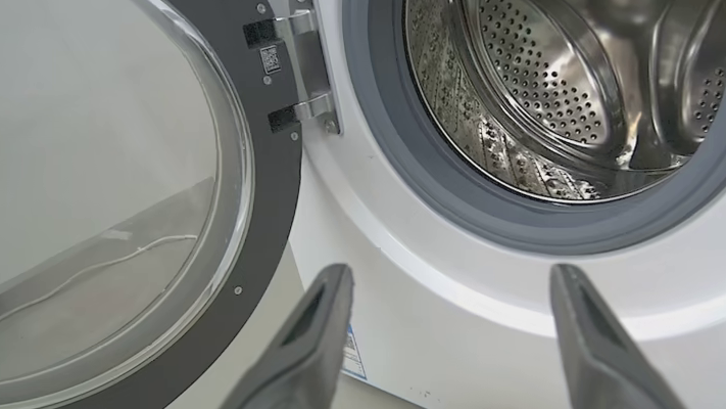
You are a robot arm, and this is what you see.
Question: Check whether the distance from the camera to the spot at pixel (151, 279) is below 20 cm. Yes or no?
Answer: No.

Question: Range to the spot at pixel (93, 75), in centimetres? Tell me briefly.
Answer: Roughly 40.3 cm from the viewpoint.

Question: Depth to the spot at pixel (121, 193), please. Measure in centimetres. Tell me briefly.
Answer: 43.0 cm or so.

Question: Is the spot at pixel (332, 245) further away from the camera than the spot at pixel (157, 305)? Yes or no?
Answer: Yes.

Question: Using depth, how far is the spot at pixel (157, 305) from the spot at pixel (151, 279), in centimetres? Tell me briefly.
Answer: Roughly 2.2 cm in a straight line.

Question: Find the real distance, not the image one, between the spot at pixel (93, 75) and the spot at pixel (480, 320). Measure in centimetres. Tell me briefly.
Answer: They're about 38.7 cm apart.

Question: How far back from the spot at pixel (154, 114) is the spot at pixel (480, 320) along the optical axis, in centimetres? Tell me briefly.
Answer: Something like 7.7 cm.

